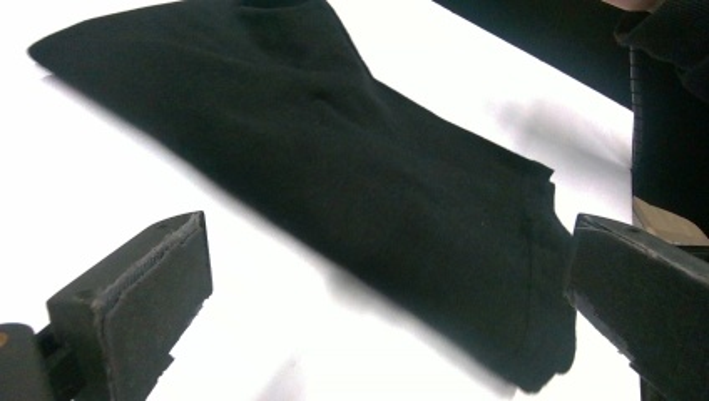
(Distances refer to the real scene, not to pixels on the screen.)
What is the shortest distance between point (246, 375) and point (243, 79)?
17.0 centimetres

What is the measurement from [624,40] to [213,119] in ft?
1.000

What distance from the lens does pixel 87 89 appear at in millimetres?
208

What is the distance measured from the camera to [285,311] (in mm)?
172

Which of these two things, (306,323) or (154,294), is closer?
(154,294)

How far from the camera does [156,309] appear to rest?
0.067 m

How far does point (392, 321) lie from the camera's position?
0.607 feet

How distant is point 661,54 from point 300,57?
263 millimetres

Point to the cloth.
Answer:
(351,167)

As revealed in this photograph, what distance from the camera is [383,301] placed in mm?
190

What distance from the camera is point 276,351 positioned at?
16.0 cm

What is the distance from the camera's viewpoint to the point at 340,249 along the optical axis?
0.195m

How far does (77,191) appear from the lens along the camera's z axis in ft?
0.579

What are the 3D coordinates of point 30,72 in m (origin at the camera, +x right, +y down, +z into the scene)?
(-0.189, -0.075, 0.211)

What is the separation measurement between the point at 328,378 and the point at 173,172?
134 mm

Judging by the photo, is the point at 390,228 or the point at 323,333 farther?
the point at 390,228

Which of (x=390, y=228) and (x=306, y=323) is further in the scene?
(x=390, y=228)

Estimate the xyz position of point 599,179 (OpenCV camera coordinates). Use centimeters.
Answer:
(22.2, -1.9, 32.7)
